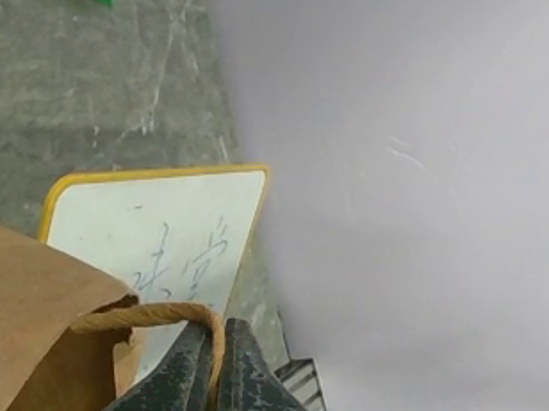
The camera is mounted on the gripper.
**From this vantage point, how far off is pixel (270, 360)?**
90.1 centimeters

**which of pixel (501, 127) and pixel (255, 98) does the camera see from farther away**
pixel (255, 98)

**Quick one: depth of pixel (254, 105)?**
97.7 centimeters

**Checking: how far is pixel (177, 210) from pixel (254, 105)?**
43.1 centimeters

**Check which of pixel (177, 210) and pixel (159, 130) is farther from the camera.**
pixel (159, 130)

